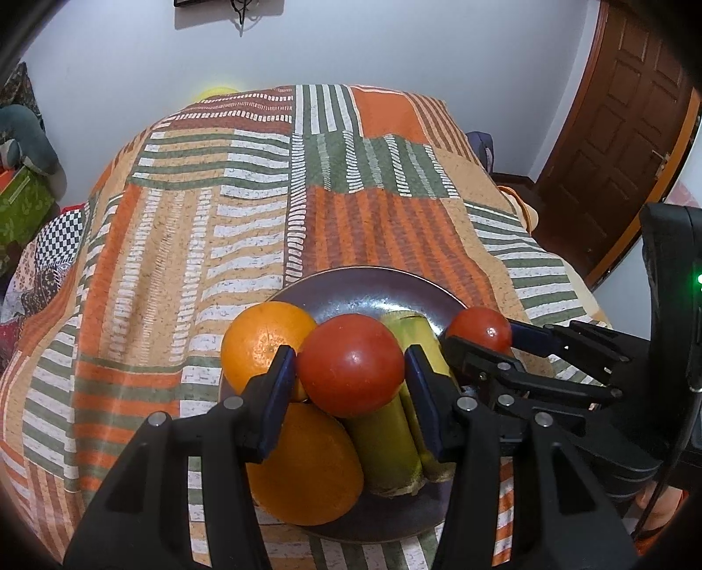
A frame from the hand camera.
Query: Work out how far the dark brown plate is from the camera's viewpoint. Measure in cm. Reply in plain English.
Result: The dark brown plate has a depth from the camera of 20 cm.
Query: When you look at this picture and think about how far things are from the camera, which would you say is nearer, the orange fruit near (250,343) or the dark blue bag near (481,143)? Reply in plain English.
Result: Of the two, the orange fruit near (250,343) and the dark blue bag near (481,143), the one nearest the camera is the orange fruit.
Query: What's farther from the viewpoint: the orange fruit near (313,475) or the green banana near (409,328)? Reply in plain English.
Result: Of the two, the orange fruit near (313,475) and the green banana near (409,328), the farther is the green banana.
